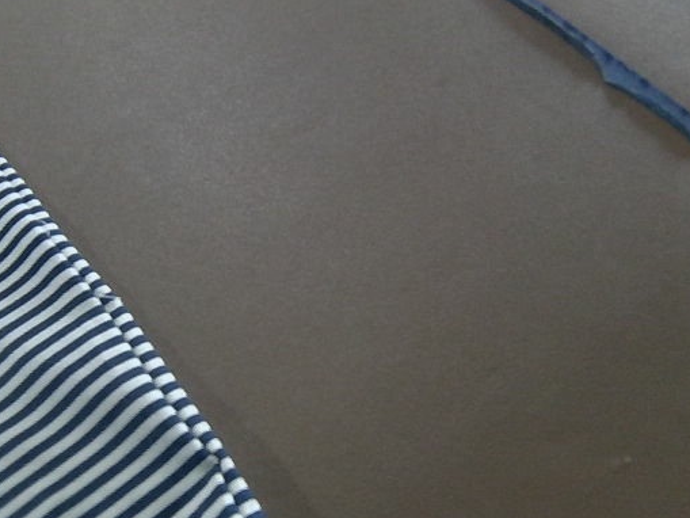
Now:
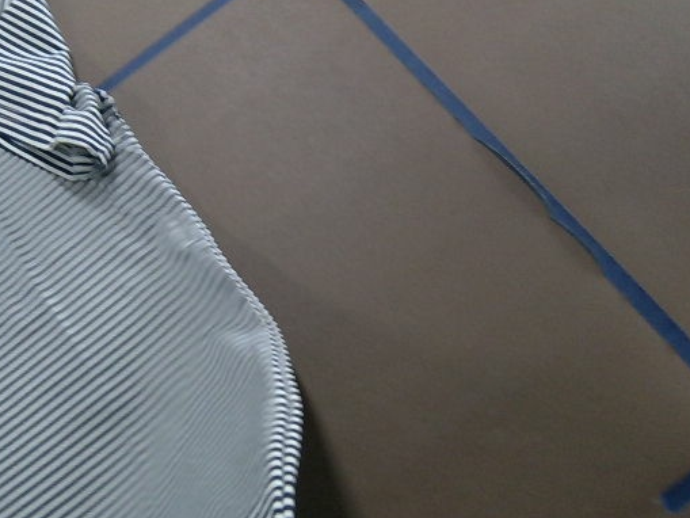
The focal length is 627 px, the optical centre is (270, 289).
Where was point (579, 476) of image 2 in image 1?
out of view
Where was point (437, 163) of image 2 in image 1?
[408, 16]
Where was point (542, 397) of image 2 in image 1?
[634, 383]
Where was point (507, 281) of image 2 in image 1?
[544, 185]
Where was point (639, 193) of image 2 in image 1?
out of view
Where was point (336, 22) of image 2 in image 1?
out of view
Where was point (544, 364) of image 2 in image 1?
[628, 321]
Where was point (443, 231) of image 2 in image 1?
[427, 114]
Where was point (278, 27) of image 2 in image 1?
out of view
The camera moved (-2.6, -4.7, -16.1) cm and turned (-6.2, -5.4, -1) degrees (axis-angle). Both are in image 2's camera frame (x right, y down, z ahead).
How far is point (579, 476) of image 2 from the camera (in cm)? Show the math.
Same point in image 1: out of view, so can't triangulate
Depth by eye ≈ 30.9 cm
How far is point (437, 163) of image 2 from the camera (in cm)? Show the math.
Same point in image 1: (408, 16)
Lens distortion: small
With the camera's turn undone = (408, 16) rotated by (6.2, 5.4, 1) degrees = (487, -75)
Shift in y = -75 - 163 = -238 px
Pixels from centre = -75 - 289 = -364 px
Depth = (focal length × move down - pixels from centre × move ahead) / shift = (627 × (-4.7) - (-364) × (-16.1)) / (-238) = (-2946.9 - 5860.4) / (-238) = -8807.3 / (-238) = 37.0 cm
